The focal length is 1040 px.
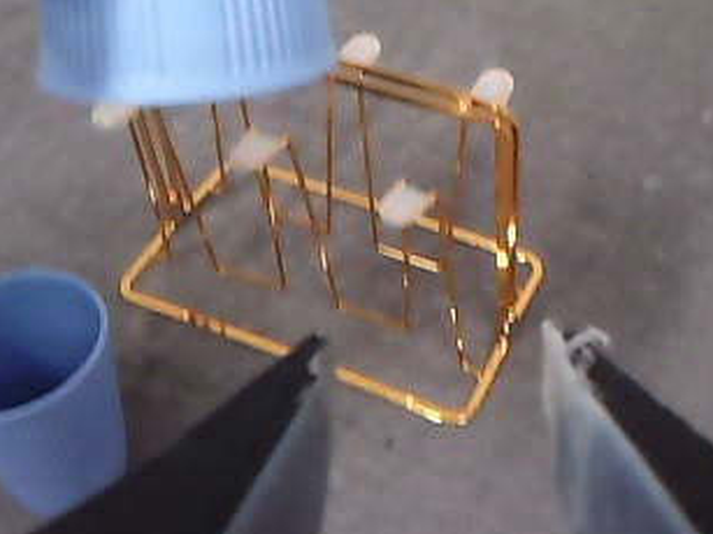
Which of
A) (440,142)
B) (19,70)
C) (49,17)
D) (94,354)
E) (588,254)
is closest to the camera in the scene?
(49,17)

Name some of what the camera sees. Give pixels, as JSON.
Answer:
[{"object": "gold wire cup rack", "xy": [395, 205]}]

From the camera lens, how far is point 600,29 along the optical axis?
2.539 feet

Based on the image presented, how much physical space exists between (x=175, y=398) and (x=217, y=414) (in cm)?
49.2

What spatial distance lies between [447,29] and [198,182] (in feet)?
0.76

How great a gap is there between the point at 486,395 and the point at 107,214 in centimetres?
27.2

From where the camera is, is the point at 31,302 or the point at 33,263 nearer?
the point at 31,302

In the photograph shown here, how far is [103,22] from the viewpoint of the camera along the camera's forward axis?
0.926ft

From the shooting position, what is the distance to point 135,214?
0.68 metres

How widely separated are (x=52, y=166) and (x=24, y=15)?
17.9cm

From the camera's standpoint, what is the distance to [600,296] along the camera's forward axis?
611 mm

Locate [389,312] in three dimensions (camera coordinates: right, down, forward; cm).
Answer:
(1.9, 2.6, 61.4)

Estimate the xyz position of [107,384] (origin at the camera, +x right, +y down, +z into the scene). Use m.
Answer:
(-0.114, 0.053, 0.508)

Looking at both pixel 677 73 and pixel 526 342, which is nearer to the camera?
pixel 526 342

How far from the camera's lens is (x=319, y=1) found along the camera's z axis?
29.9 cm

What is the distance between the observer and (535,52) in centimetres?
75.9

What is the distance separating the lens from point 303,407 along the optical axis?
10.9cm

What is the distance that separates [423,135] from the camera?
2.326 feet
